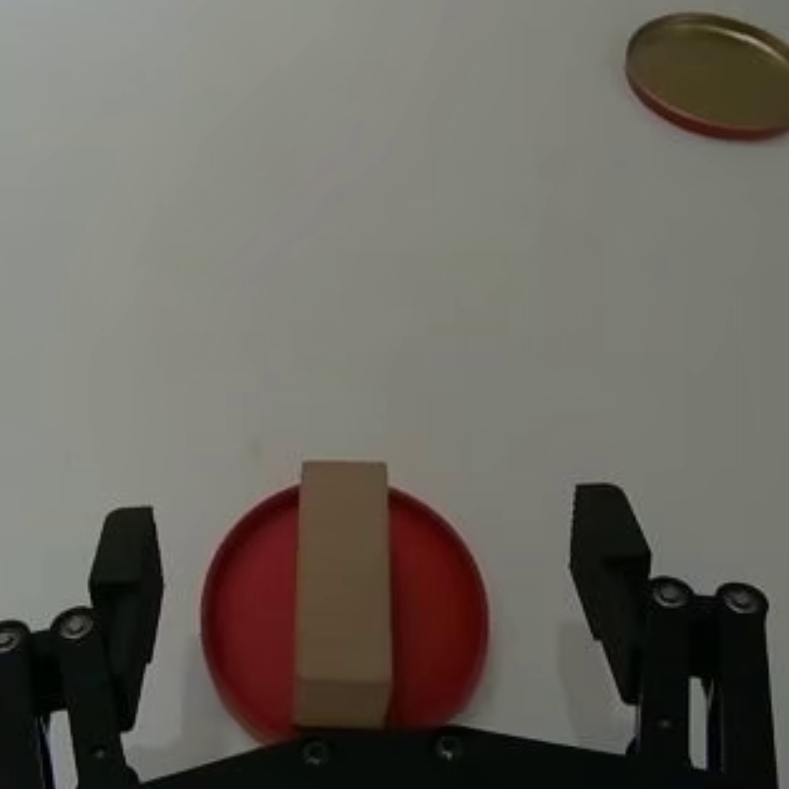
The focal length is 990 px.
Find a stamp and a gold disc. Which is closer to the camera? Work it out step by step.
Stamp: pixel (342, 586), depth ≈ 19.5 cm
Gold disc: pixel (719, 74), depth ≈ 35.9 cm
Depths: 19.5 < 35.9
Answer: stamp
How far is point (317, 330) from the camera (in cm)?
28.2
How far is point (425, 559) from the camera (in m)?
0.227
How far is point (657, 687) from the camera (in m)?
0.140
